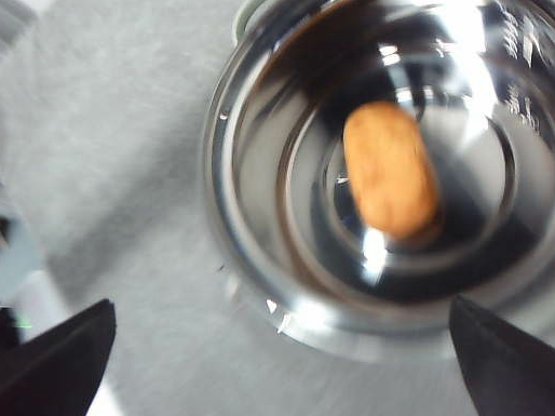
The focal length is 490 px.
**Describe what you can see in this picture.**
A shiny metal bowl holding a single orange, rounded oblong object sits on a grey surface, with two dark gripper fingers at the lower edges of the view.

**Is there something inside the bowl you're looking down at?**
Yes, there is.

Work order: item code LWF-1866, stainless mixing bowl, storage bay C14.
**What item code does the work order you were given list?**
The work order lists item code LWF-1866.

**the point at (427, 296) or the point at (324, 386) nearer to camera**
The point at (427, 296) is in front.

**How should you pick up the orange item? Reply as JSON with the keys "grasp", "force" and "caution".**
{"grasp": "pinch across its narrower width from above", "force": "gentle", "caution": "avoid hitting the bowl's sides with the fingers"}

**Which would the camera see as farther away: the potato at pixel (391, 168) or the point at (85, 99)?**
The point at (85, 99) is deeper.

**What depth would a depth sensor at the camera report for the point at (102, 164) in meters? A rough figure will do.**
I'd say 0.54 m.

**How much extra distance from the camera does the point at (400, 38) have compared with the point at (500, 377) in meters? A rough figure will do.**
I'd say 0.23 m.

